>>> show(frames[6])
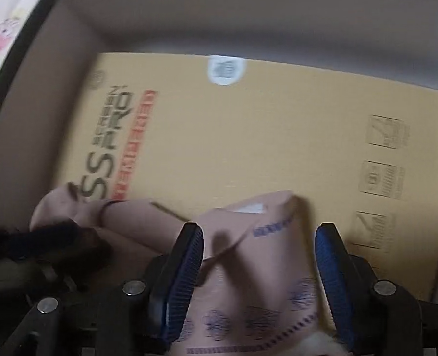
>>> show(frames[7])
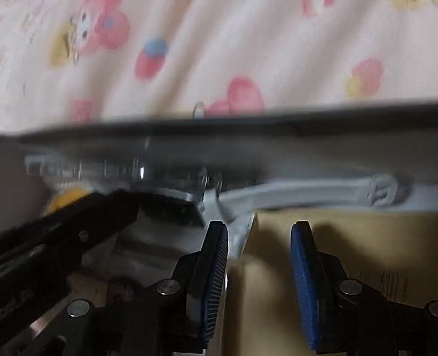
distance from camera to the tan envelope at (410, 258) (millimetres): 111
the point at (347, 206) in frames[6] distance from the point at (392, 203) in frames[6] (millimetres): 25
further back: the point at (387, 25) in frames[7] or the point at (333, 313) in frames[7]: point at (387, 25) in frames[7]
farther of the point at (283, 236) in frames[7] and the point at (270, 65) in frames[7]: point at (270, 65) in frames[7]
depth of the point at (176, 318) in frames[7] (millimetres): 74
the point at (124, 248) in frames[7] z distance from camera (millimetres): 162
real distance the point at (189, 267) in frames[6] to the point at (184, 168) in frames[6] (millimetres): 93
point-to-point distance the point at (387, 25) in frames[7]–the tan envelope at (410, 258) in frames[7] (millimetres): 133
